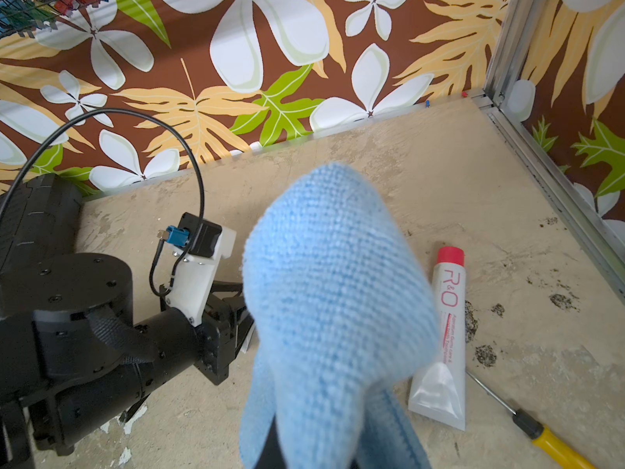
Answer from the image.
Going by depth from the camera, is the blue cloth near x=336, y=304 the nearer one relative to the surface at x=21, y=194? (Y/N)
Y
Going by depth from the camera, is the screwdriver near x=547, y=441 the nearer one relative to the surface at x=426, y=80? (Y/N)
Y
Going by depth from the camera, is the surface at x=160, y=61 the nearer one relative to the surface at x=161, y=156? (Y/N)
Y
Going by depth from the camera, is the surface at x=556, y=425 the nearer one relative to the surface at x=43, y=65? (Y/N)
Y
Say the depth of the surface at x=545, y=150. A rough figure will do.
approx. 432 millimetres
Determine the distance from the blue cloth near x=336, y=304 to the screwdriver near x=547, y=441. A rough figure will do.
approx. 284 millimetres
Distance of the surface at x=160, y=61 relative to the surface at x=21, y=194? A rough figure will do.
approx. 371 millimetres
